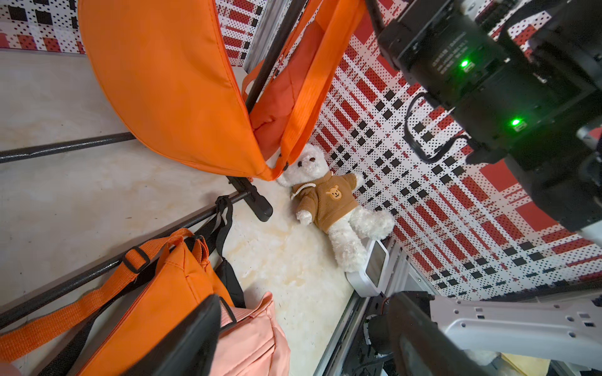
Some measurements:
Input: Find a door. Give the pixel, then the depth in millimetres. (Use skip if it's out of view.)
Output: skip
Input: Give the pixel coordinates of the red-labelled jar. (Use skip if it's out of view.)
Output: skip
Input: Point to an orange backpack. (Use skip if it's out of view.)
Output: (x=170, y=292)
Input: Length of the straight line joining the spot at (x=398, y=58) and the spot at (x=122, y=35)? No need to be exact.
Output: 251 millimeters
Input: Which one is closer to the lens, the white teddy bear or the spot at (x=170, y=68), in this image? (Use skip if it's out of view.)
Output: the spot at (x=170, y=68)
